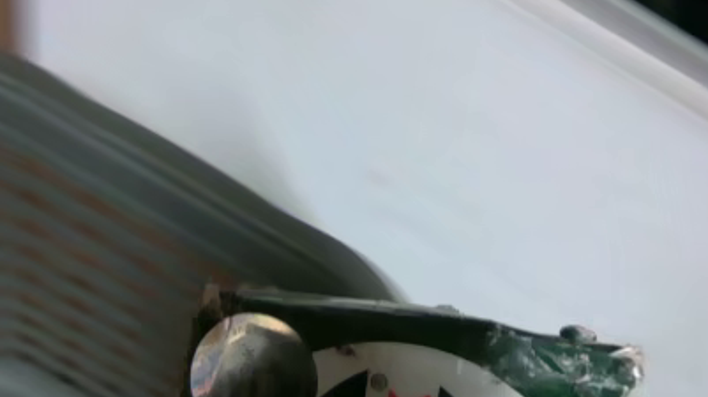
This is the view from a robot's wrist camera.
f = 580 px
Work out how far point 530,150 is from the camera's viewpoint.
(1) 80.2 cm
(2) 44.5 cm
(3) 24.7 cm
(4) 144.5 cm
2
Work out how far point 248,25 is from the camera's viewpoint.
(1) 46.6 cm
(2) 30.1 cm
1
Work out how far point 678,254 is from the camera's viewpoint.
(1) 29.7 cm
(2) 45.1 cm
2
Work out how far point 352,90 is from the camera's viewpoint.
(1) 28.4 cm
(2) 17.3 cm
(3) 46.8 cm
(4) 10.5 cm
3
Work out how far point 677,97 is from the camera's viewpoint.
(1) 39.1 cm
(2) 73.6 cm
1
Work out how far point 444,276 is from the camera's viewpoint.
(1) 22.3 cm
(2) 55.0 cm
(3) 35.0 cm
2
